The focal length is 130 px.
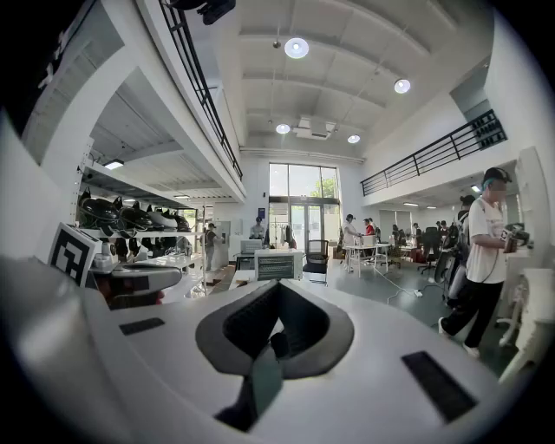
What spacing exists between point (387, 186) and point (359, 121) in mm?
3045

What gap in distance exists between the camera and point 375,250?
3.795 meters

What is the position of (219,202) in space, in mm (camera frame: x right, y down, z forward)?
(-2699, -780, 5691)

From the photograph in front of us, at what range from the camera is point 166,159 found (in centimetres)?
220.9

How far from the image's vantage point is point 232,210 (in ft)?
18.529

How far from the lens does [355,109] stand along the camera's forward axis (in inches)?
149.66

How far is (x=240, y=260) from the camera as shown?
251.8 cm

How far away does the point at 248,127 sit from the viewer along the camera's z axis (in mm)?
5304

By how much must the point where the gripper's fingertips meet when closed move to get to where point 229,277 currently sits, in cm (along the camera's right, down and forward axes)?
(-140.2, 161.1, 333.0)

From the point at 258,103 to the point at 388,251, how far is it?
270.87 inches

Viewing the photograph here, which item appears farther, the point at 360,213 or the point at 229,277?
the point at 360,213

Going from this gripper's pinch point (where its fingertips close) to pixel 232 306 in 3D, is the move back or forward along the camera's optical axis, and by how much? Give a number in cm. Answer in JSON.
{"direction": "back", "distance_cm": 4.1}

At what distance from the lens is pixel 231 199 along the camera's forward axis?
5.724 metres

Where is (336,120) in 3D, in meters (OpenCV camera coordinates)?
(2.411, -4.204, 4.527)

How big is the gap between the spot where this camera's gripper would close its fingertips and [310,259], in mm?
3176

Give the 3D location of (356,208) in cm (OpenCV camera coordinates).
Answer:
(384.1, -54.1, 593.0)

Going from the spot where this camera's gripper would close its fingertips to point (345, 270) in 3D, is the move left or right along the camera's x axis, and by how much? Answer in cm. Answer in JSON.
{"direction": "right", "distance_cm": 219.2}

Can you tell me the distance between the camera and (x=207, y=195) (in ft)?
17.954

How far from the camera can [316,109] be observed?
4175 mm

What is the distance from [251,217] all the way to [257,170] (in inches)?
87.82

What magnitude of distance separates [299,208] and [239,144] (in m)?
4.150

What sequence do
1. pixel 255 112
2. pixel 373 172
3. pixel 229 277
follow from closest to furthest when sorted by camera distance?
pixel 229 277 → pixel 255 112 → pixel 373 172

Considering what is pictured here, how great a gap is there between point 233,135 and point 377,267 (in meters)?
7.096

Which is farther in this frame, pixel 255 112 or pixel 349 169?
pixel 349 169

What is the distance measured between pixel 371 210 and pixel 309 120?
16.923ft

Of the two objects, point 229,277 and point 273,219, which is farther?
point 273,219

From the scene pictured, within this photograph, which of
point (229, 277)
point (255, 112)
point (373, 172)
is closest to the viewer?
point (229, 277)
